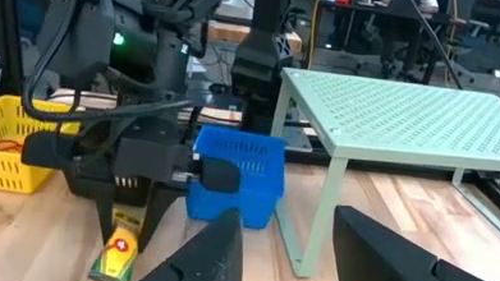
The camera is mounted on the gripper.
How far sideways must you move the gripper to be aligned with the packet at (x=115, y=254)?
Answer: left by 5.4 inches
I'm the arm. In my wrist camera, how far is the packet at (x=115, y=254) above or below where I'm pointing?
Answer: down by 6.0 inches
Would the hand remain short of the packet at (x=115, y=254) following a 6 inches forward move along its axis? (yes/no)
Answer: yes
